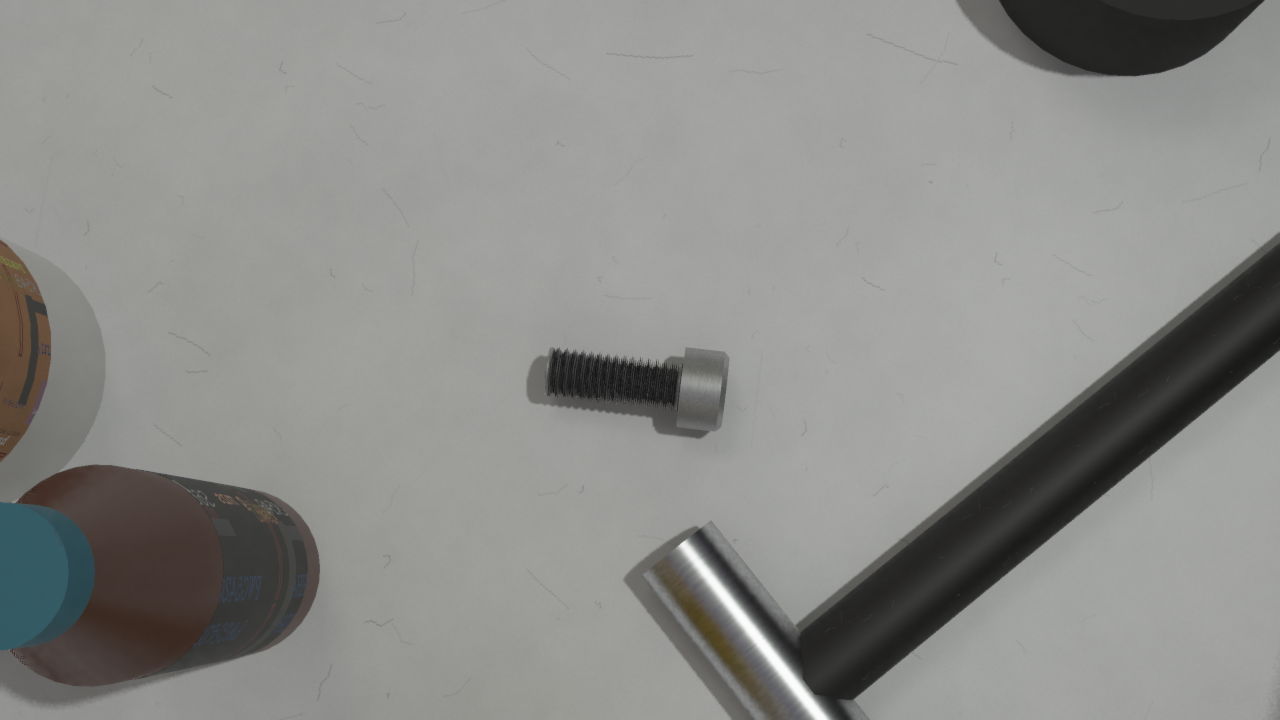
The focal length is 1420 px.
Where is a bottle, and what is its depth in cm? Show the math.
Pixel: (148, 574)
Endpoints: (160, 473), (160, 673)
Apparent size = 673 − 473 = 200 px
Actual size ≈ 4.8 cm
Depth = focal length × actual size ÷ apparent size = 1420 × 4.8 ÷ 200 = 34.1 cm
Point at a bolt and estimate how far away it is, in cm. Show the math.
Pixel: (647, 383)
Endpoints: (545, 371), (725, 392)
Apparent size = √((725 − 545)² + (392 − 371)²) = 181 px
Actual size ≈ 5.6 cm
Depth = focal length × actual size ÷ apparent size = 1420 × 5.6 ÷ 181 = 43.9 cm
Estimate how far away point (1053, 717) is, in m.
0.432
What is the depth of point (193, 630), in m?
0.340
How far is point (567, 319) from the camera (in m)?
0.454
